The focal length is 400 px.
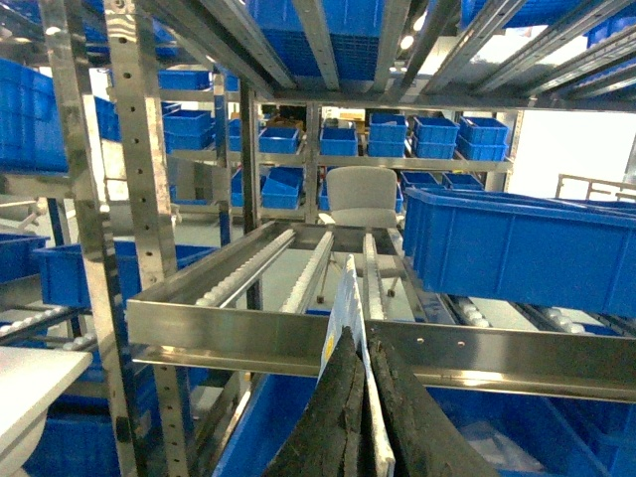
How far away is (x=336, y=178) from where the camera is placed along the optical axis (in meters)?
2.08

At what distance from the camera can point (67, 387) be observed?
2.350ft

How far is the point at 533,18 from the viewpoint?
711 millimetres

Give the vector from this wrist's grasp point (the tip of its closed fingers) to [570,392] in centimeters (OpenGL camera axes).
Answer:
(34.3, -19.2, -47.8)

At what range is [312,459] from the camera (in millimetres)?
60

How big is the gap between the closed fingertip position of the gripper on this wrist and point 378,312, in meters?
0.60

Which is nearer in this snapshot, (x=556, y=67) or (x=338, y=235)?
(x=556, y=67)

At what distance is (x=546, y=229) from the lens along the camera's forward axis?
655mm

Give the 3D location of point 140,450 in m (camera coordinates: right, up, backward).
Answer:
(-0.404, -0.443, -0.852)

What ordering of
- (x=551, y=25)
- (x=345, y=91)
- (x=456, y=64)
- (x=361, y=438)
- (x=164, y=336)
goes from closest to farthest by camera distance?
(x=361, y=438) → (x=164, y=336) → (x=551, y=25) → (x=456, y=64) → (x=345, y=91)

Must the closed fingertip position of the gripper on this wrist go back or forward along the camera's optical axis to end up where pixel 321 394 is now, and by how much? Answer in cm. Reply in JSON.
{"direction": "back", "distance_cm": 2.8}

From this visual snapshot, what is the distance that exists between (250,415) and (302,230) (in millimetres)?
685

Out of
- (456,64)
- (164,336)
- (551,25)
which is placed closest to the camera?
(164,336)

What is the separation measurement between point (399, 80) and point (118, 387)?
43.16 inches

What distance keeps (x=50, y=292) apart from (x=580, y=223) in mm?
1401

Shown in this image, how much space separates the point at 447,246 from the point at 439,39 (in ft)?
1.67

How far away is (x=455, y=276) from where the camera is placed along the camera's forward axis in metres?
0.70

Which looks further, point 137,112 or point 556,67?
point 556,67

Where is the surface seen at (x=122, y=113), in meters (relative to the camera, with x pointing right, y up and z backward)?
(-0.324, 0.207, -0.625)

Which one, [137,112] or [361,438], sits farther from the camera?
[137,112]

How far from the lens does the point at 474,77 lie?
1124mm

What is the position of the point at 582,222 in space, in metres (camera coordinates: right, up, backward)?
(0.409, 0.037, -0.643)

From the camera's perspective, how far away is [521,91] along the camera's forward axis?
3.937 ft

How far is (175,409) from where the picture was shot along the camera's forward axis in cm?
82.2

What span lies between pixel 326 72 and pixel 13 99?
2.236ft

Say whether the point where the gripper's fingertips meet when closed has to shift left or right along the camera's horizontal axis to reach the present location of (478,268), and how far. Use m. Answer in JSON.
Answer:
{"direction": "right", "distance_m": 0.250}

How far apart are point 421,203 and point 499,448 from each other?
79.6 centimetres
